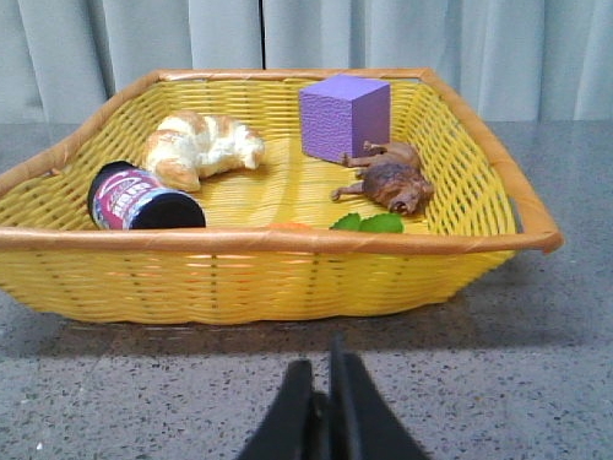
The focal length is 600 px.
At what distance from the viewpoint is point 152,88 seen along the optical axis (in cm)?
57.7

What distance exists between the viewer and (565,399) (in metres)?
0.26

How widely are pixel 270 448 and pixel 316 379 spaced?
22 millimetres

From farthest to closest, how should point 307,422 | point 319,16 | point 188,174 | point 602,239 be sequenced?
point 319,16 > point 188,174 > point 602,239 > point 307,422

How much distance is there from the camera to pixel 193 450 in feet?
0.77

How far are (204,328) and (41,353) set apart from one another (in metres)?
0.08

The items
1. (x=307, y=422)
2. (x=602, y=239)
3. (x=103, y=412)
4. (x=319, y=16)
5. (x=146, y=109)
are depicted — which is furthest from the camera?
(x=319, y=16)

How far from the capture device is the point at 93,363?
28.8cm

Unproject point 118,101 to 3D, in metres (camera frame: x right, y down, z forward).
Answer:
(-0.161, -0.110, 0.522)

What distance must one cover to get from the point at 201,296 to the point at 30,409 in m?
0.09

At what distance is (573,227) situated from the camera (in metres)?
0.43

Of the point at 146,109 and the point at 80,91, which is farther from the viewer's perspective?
the point at 80,91

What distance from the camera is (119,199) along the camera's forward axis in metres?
0.36

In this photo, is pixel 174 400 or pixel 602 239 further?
pixel 602 239

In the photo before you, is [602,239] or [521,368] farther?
[602,239]

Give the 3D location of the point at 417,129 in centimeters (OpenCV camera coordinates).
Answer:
(10.2, -9.2, 55.3)

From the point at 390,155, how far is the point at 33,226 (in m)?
0.25

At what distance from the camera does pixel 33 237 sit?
0.26 metres

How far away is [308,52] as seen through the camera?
727mm

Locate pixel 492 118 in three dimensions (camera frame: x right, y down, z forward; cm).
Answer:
(22.6, -13.6, 73.7)

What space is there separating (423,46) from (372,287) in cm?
50.8

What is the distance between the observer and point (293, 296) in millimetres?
284

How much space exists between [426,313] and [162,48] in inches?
21.81
